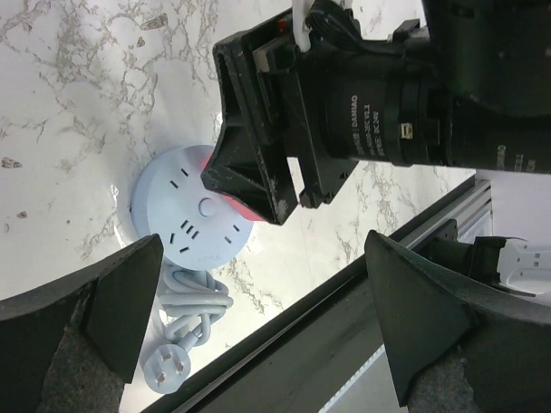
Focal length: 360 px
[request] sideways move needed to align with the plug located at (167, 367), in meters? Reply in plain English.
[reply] Relative to the jaws, the side-to-side position of the plug located at (167, 367) is 0.076 m to the left.
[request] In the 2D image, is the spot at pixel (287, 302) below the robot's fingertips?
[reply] Yes.
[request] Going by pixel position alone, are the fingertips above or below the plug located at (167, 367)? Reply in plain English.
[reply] The fingertips appear above the plug located at (167, 367) in the image.
